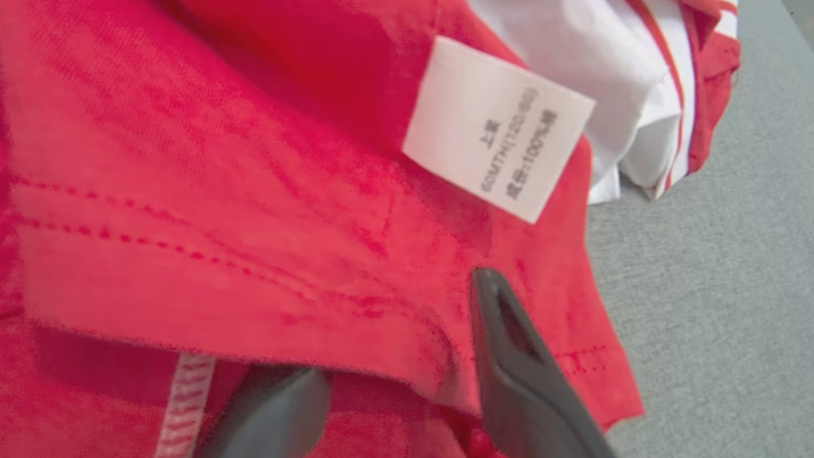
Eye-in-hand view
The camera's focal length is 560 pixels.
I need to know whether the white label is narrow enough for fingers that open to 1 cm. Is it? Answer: no
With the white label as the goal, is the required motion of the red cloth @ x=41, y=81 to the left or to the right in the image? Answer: right
